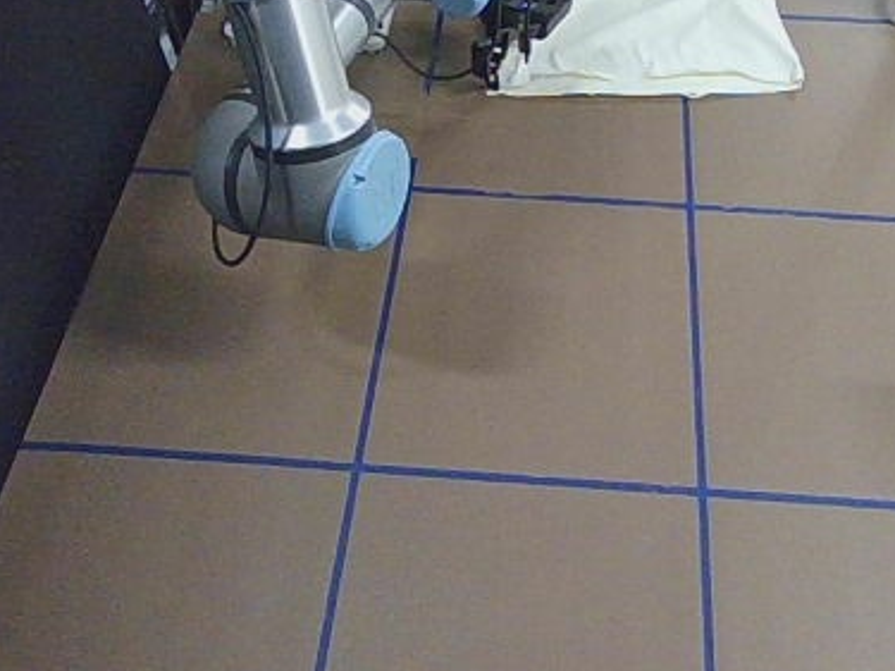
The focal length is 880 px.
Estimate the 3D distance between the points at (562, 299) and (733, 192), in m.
0.304
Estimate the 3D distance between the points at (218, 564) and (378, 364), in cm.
28.2
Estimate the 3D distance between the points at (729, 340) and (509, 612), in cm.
42.1
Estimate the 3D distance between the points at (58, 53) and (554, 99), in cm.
68.0
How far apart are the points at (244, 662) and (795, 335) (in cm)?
73.4
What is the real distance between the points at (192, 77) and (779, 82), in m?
0.909
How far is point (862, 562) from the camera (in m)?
0.961
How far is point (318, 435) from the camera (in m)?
1.041
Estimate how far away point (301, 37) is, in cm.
74.4
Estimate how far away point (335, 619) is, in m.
0.929
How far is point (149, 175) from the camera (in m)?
1.262
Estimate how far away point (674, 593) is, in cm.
94.2
